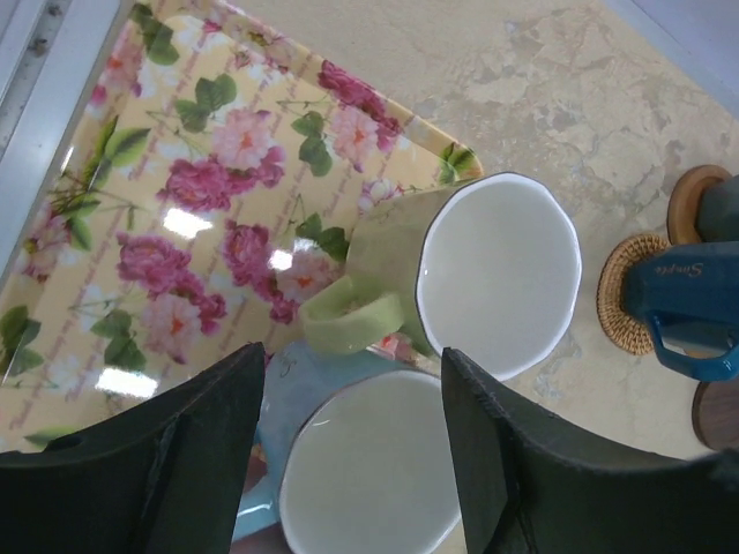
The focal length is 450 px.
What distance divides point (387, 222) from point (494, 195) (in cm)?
5.0

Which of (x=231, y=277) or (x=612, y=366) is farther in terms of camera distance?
(x=612, y=366)

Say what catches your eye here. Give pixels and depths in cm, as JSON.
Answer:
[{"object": "floral mat", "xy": [173, 173], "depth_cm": 23.5}]

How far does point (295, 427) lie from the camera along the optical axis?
0.162 metres

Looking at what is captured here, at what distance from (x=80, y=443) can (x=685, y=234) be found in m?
0.438

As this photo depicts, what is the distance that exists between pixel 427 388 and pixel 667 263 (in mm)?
241

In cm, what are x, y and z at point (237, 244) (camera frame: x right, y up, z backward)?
(-7.7, 2.0, -24.9)

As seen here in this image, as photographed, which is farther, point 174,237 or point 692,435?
point 692,435

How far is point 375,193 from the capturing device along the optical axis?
27.6cm

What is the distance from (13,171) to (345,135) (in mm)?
175

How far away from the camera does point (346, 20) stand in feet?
0.869

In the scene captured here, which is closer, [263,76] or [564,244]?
[564,244]

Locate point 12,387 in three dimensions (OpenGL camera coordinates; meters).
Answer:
(-0.178, -0.052, -0.217)

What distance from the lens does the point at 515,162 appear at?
31.7 centimetres

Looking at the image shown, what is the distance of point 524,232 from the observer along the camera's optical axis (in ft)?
0.649

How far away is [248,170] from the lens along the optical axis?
24.8 cm

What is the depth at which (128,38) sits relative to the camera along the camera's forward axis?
21.2 cm

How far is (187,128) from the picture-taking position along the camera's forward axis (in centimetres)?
23.5
